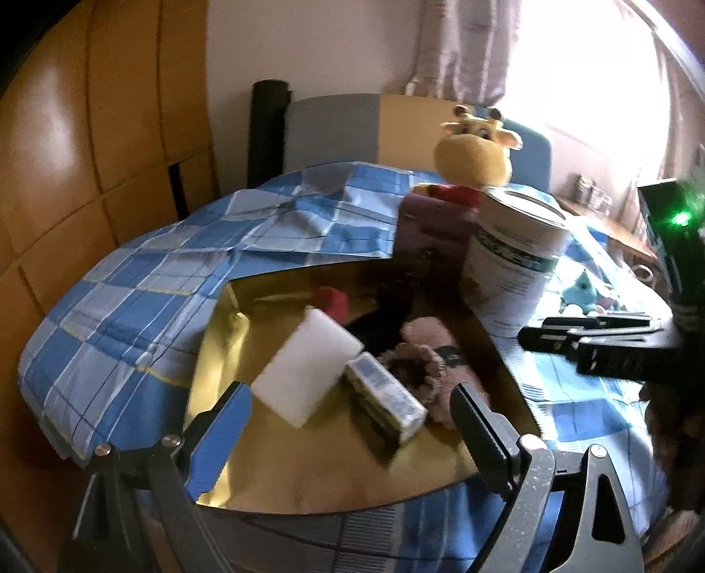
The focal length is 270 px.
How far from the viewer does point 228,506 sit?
0.163 meters

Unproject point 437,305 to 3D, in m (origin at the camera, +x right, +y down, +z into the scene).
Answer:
(0.118, -0.003, 0.353)

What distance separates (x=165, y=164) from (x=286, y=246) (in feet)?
2.849

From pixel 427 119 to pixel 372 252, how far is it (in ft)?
2.516

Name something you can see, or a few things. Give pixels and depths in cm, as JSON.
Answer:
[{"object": "small box", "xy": [382, 401], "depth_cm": 19.0}, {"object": "gold tray", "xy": [220, 327], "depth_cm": 28.8}]

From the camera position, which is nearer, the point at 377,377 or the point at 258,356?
the point at 377,377

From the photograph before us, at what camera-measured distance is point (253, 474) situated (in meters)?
0.189

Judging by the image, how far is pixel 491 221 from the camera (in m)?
0.258

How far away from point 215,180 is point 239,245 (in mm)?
1023

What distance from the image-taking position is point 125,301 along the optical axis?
14.77 inches

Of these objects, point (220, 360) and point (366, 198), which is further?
point (366, 198)

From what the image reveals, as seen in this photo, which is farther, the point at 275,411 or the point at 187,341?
the point at 187,341

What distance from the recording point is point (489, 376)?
0.757 ft

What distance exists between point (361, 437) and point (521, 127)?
120.4 centimetres

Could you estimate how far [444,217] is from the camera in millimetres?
326

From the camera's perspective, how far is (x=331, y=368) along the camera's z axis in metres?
0.231

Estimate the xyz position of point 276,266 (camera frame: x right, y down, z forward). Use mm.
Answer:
(-121, -68, 431)

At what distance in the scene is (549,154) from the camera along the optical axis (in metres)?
0.768
